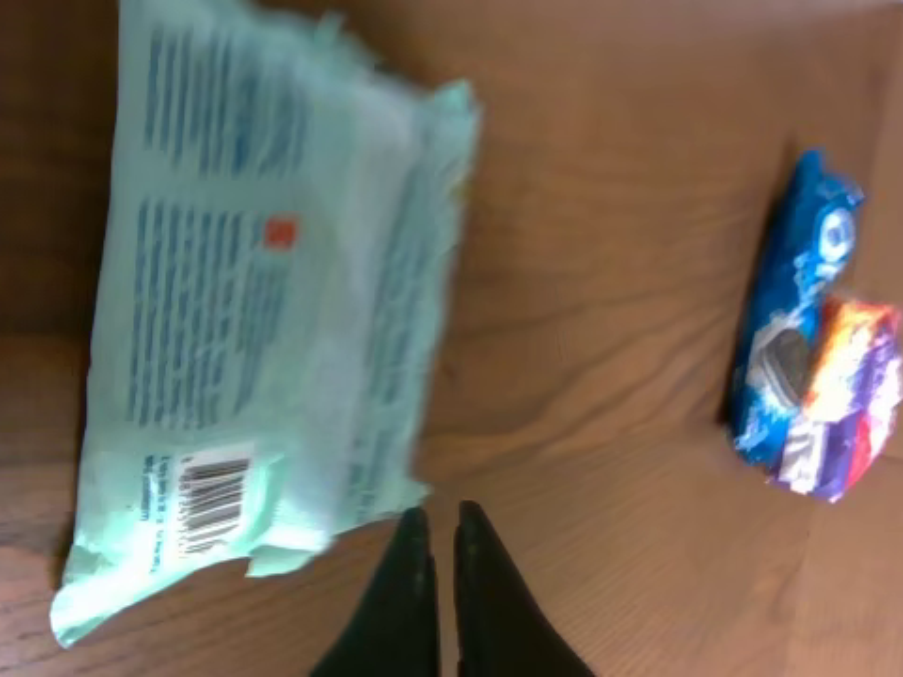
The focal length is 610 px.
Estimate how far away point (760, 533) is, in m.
0.476
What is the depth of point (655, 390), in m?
0.316
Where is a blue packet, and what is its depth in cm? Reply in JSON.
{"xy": [813, 232], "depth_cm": 37.0}
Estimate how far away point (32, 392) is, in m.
0.121
